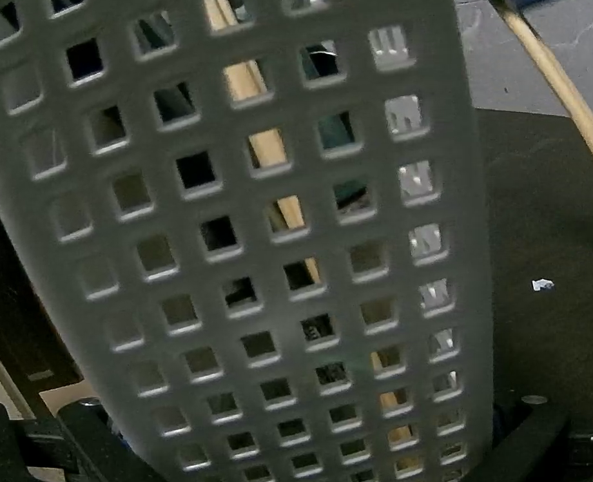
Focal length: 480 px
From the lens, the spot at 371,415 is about 0.085 meters away.
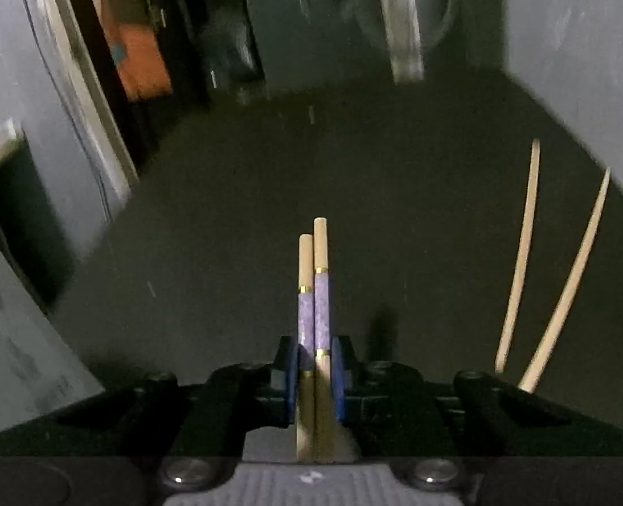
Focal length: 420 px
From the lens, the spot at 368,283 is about 0.269 meters away.
